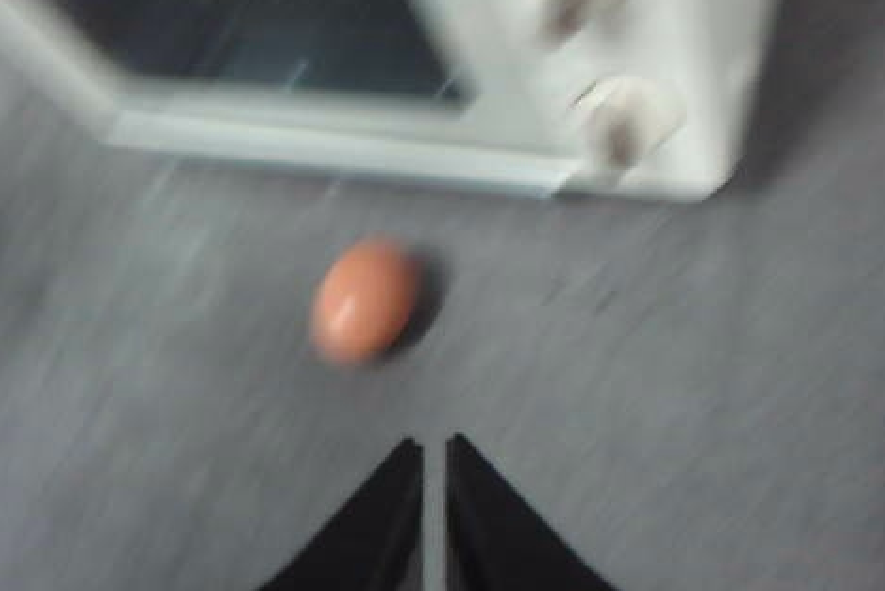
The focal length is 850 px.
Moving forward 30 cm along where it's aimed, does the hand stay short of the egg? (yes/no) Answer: No
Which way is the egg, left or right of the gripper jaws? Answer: Left
